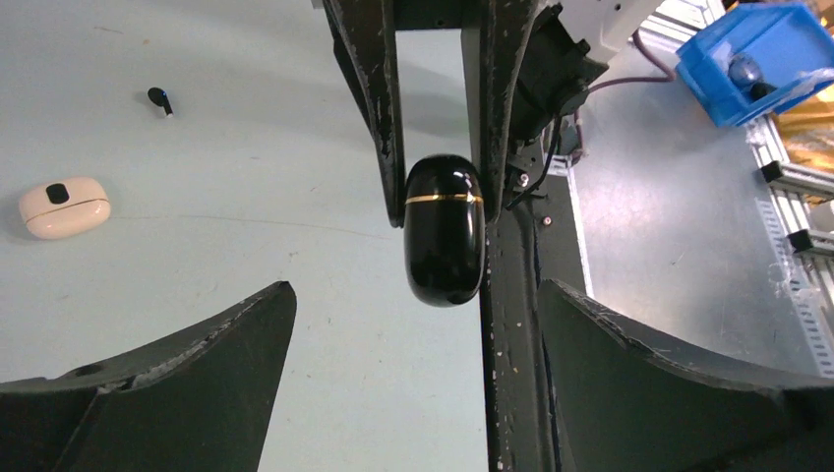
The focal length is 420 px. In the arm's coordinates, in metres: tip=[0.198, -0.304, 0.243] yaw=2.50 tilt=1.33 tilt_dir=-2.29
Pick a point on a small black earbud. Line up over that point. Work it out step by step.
Small black earbud: pixel (157, 95)
Where the gripper would land: (415, 290)
Offset right in the picture: about -0.185 m
Offset up in the picture: about 0.239 m
Picture right, in the arm's axes = (cos(yaw), sin(yaw)) = (cos(2.50), sin(2.50)) = (-0.801, 0.598)
Picture up, in the arm's axes = (-sin(yaw), cos(yaw)) = (-0.598, -0.801)
Move = offset right * picture right + offset up * picture up = -0.185 * (-0.801, 0.598) + 0.239 * (-0.598, -0.801) = (0.005, -0.302) m
Goal = tip + move = (0.198, -0.304) + (0.005, -0.302) = (0.203, -0.606) m
Length of the move = sqrt(0.005^2 + (-0.302)^2) = 0.302 m
Lined up before moving (within 0.02 m)? 0.302 >= 0.02, so no
